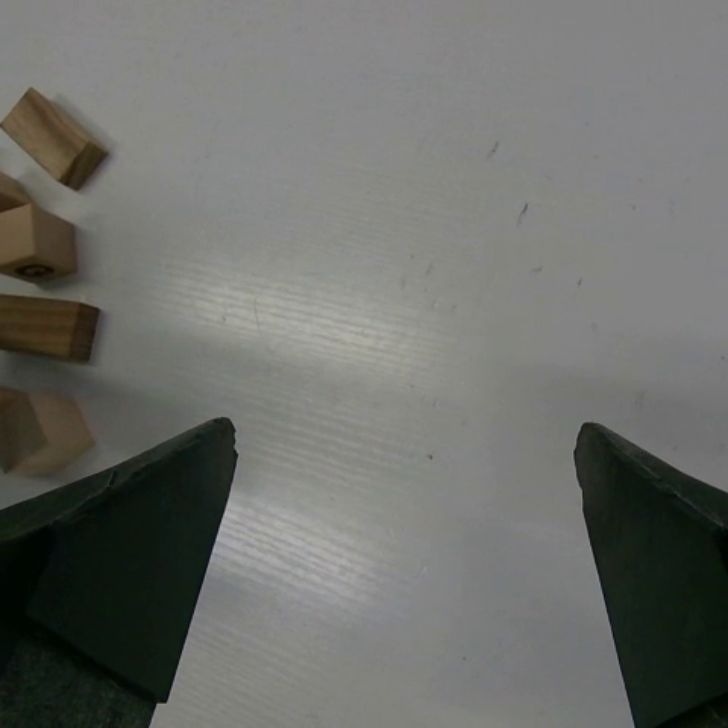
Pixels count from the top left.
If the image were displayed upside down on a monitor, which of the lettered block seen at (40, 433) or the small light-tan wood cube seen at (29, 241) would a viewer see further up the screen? The lettered block.
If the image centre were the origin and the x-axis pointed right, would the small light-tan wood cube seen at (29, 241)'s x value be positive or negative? Negative.
